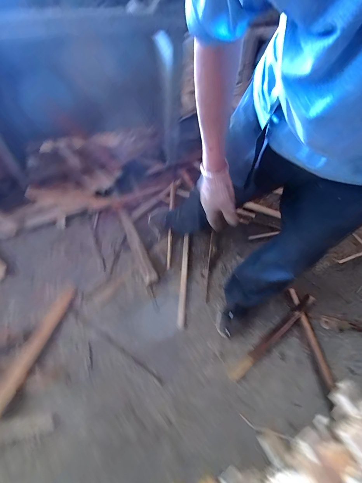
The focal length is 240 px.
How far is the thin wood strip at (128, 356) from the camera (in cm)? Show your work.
Edge pixels: (98, 330), (163, 382)
Real size: about 32.0 cm
Size in pixels = sqrt((163 - 98)^2 + (382 - 330)^2) = 83 px
Distance = focal length * real size / size in pixels = 240 * 32.0 / 83 = 92.5 cm
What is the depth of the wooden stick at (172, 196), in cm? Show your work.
Edge pixels: (173, 181), (171, 210)
Real size: about 16.8 cm
Size in pixels = sqrt((173 - 171)^2 + (210 - 181)^2) = 29 px
Distance = focal length * real size / size in pixels = 240 * 16.8 / 29 = 139.0 cm
